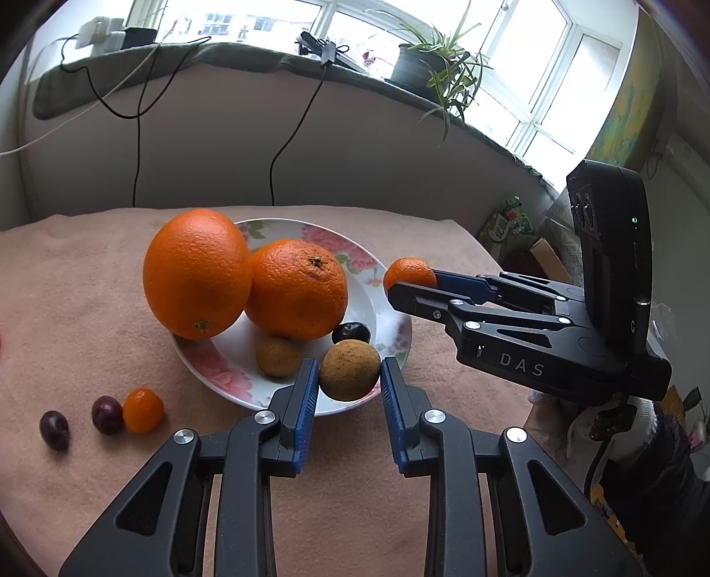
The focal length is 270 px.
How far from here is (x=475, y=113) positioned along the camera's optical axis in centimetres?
129.8

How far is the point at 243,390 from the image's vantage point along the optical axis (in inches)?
5.25

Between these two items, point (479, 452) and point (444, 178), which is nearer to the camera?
point (479, 452)

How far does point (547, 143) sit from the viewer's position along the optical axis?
54.21 inches

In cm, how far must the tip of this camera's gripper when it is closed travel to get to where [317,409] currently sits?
3.3

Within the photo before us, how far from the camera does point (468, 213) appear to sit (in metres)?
0.726

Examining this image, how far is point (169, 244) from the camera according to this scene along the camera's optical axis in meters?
0.110

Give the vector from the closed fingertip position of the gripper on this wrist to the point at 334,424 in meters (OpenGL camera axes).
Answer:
(-0.010, -0.048, -0.030)

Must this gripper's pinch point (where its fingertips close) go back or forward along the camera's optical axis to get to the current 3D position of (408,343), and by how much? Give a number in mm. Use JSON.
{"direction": "forward", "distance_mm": 61}

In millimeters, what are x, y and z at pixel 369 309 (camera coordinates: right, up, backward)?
(17, -12, -225)

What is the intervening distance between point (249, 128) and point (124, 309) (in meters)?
0.320

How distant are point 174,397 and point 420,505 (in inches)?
6.77

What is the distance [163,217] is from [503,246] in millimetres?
868

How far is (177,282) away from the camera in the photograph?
0.107 m

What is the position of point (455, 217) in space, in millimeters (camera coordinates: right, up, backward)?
(299, 220, -713)

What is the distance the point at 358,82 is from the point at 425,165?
24.9cm

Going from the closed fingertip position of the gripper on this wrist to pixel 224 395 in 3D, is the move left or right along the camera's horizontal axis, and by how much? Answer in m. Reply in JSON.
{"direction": "left", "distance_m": 0.064}

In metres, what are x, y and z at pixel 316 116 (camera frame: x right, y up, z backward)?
(-0.053, 0.287, -0.369)

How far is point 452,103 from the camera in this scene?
33.4cm

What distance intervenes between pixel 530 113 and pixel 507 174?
1472 mm

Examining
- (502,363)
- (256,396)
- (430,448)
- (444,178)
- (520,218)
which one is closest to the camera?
(430,448)

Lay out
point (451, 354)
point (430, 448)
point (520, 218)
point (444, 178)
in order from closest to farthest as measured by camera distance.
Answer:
point (430, 448) → point (451, 354) → point (444, 178) → point (520, 218)

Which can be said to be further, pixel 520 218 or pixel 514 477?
pixel 520 218

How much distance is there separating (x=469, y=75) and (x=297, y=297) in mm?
488

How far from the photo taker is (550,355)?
0.086 m

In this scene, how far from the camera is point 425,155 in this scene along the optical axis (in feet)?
1.685
